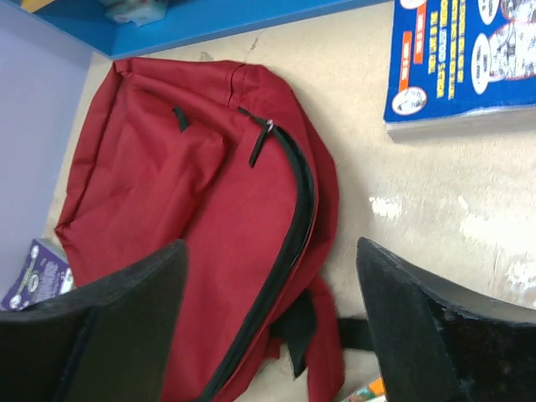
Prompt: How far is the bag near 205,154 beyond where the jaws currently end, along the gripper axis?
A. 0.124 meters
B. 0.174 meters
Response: B. 0.174 meters

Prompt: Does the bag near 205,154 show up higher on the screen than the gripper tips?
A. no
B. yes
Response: B. yes

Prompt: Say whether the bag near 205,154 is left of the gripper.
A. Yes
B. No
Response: A. Yes

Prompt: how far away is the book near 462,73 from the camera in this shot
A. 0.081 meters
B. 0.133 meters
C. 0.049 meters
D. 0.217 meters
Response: D. 0.217 meters

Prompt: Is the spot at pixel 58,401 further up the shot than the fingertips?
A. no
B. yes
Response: A. no

